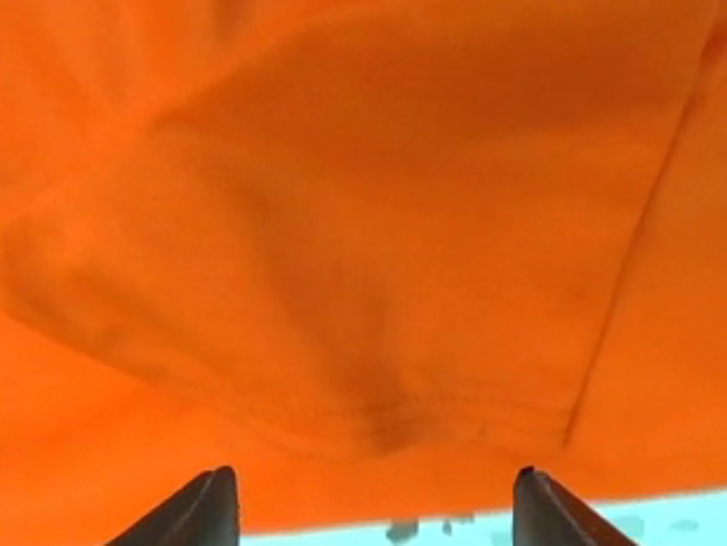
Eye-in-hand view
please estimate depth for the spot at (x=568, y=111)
0.201 m

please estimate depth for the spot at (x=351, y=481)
0.269 m

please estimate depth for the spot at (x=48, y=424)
0.292 m

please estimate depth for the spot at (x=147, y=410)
0.280 m

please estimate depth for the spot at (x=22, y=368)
0.281 m

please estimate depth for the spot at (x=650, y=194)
0.208 m

